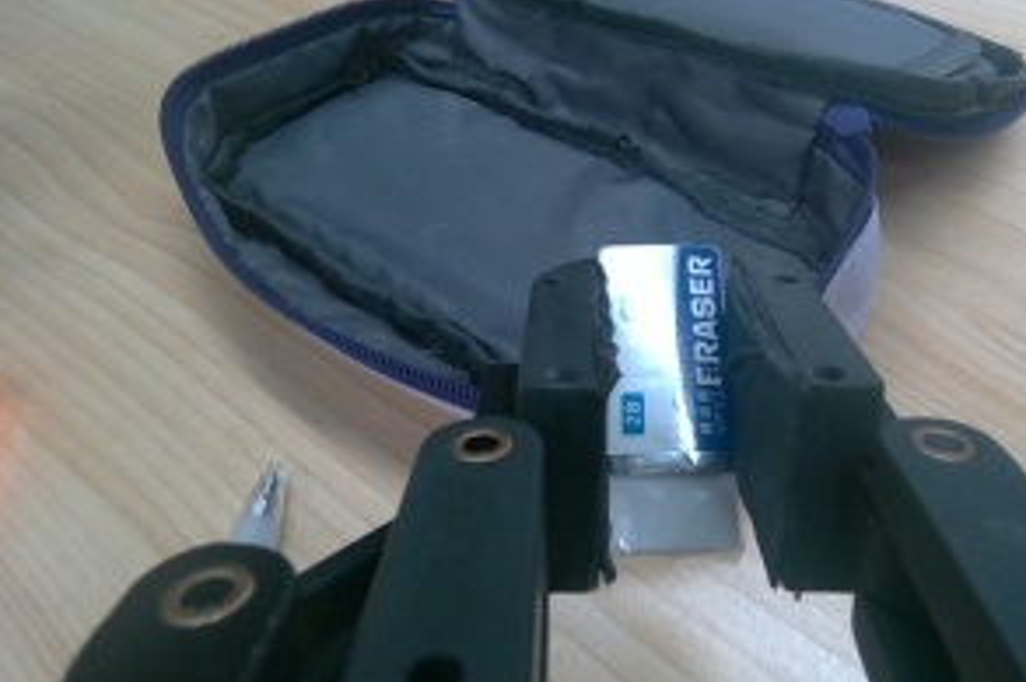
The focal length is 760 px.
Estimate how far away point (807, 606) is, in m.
0.170
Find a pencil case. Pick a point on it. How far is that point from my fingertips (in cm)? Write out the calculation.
Where the fingertips would meet: pixel (661, 323), depth ~ 11.2 cm
Pencil case: pixel (635, 92), depth ~ 26.1 cm
Forward = object depth - fingertip depth = 26.1 - 11.2 = 14.9 cm
Right of the fingertips ~ 0.3 cm
Down from the fingertips ~ -7.0 cm
Distance = sqrt(forward**2 + right**2 + down**2) = sqrt(14.9**2 + 0.3**2 + (-7.0)**2) = 16.5 cm
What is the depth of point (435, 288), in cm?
22.4
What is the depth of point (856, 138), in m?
0.212
